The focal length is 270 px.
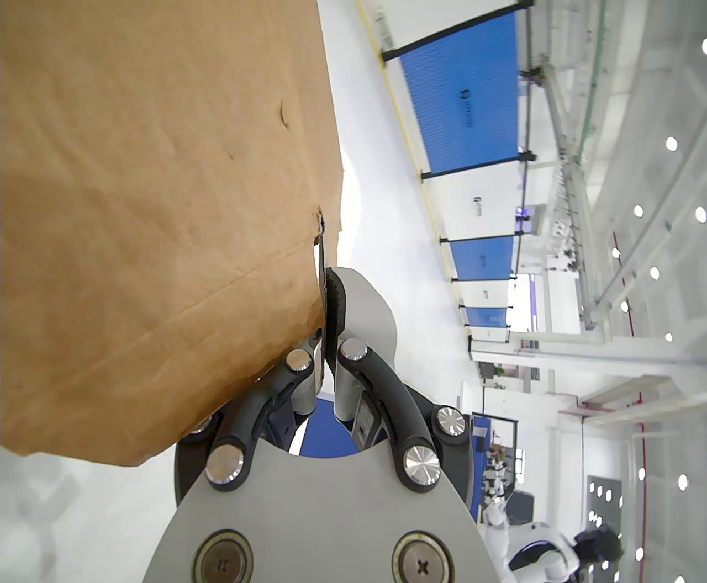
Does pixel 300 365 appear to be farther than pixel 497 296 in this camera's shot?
No

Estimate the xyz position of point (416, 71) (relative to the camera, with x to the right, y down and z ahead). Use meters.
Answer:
(0.749, -1.907, 2.206)

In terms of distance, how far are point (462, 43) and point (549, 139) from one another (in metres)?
3.672

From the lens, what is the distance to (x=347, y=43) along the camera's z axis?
167.8cm

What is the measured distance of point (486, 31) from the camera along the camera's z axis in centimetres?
180.0

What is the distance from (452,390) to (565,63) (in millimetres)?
5286

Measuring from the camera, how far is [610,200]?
177.32 inches

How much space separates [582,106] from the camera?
3773mm

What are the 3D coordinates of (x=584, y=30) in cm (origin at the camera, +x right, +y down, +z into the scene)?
(347.2, -350.7, 296.7)

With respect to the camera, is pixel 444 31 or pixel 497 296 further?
pixel 497 296

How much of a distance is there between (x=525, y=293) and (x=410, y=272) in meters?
4.449

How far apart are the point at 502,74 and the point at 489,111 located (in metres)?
0.344

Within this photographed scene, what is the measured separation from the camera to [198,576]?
45 mm

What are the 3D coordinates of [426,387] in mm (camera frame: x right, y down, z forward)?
(1079, 1165, 3025)

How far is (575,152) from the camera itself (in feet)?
13.955

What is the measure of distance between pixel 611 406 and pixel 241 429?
786.8 centimetres

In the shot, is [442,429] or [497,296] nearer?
[442,429]

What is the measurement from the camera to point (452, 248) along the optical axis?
13.649 feet

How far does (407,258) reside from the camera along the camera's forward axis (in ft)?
8.382

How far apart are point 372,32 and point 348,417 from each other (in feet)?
9.500

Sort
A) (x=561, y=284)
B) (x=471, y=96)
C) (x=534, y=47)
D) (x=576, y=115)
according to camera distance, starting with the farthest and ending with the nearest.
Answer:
(x=561, y=284), (x=576, y=115), (x=534, y=47), (x=471, y=96)

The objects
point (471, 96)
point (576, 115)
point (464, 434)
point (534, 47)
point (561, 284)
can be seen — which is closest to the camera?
point (464, 434)

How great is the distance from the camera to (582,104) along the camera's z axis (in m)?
3.741
